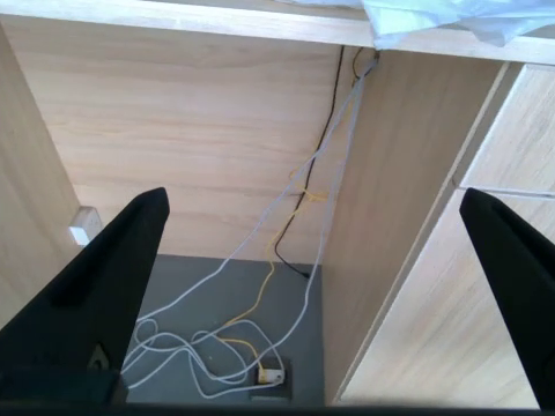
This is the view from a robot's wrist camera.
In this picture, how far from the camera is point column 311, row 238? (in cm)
Roughly 116.4 centimeters.

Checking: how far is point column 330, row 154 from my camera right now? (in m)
Looks like 0.941 meters.

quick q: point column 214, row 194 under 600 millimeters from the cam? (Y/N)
N

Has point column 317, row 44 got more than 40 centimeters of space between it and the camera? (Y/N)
Y

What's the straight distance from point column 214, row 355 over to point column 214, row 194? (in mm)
About 440 millimeters.

